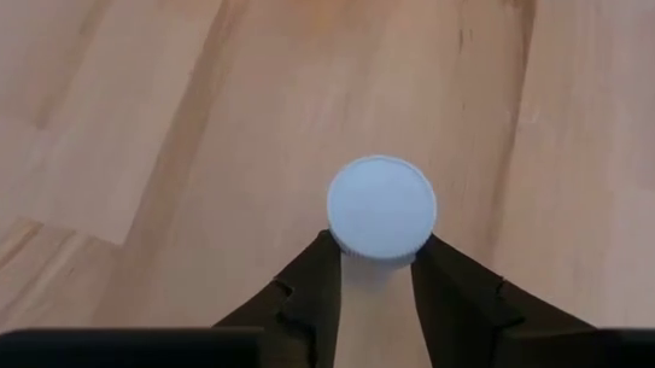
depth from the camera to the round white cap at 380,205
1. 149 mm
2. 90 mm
2.
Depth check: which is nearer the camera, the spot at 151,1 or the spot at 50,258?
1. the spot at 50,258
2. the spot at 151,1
1.
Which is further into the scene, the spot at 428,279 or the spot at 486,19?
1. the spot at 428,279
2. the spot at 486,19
2.
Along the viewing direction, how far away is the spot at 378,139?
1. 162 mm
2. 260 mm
1.
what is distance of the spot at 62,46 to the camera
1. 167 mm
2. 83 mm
1.
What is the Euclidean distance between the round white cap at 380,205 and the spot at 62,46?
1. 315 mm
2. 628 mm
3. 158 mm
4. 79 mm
3.
